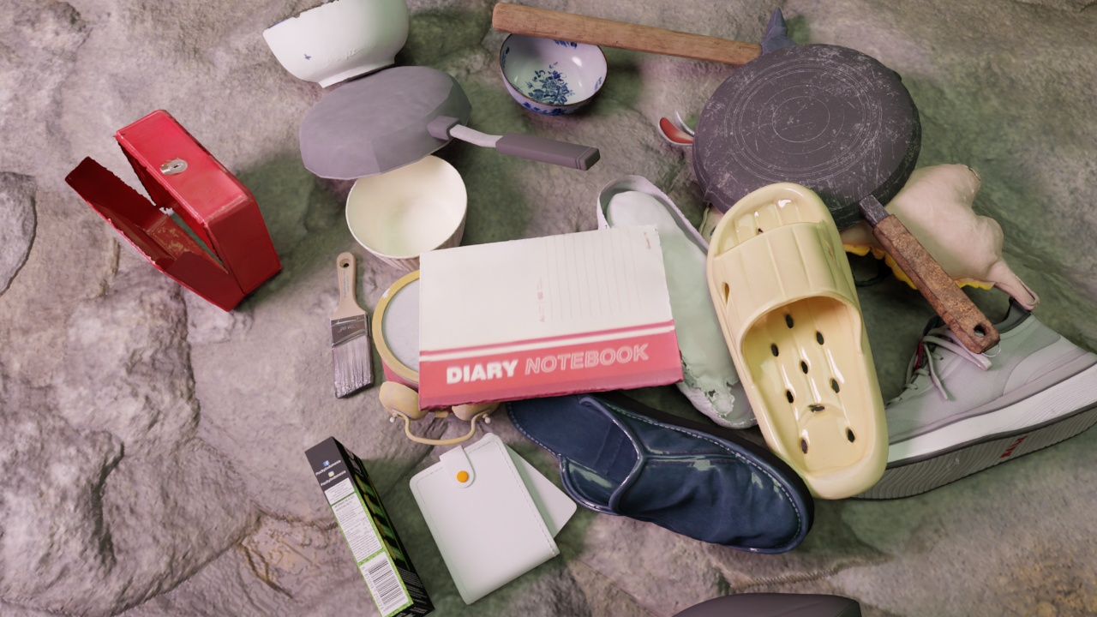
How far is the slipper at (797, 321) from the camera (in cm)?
60.7
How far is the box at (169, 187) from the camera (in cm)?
74.8
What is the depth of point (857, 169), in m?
0.660
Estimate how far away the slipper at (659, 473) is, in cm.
61.7
